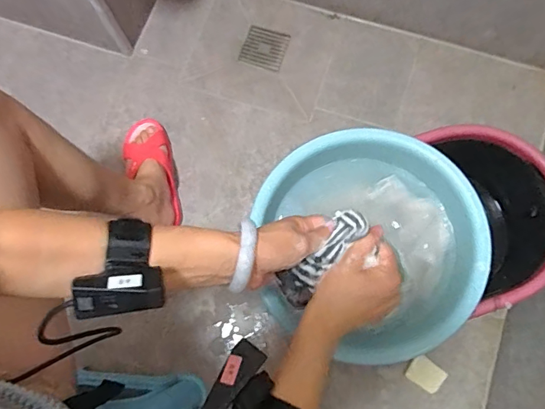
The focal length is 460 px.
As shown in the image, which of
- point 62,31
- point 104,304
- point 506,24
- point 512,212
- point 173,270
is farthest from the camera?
point 62,31

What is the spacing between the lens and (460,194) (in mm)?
567

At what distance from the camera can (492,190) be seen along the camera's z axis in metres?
0.77

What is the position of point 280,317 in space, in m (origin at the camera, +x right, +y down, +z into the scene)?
(0.009, 0.132, 0.542)

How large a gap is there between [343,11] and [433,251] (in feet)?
2.11

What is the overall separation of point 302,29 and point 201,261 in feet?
2.52

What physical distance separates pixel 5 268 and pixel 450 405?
76.7cm

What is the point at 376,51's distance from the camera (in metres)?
1.00

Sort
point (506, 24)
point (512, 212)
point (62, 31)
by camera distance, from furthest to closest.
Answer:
point (62, 31), point (506, 24), point (512, 212)

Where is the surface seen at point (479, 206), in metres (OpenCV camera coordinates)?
(0.250, 0.003, 0.556)

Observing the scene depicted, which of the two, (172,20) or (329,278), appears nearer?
(329,278)

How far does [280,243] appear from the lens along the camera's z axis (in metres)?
0.43

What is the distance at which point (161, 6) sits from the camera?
105.2cm

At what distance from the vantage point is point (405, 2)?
0.93 meters

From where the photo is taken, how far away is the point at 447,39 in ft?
3.27

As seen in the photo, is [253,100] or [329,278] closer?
[329,278]

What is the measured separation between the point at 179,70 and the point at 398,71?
1.579 feet

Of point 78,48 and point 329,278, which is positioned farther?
point 78,48

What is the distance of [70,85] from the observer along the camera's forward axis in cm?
100.9

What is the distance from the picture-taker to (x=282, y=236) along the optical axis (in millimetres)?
438

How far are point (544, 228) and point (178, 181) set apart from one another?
26.21 inches

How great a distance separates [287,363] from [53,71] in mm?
892

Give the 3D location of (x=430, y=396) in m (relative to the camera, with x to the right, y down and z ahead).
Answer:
(0.283, 0.344, 0.823)
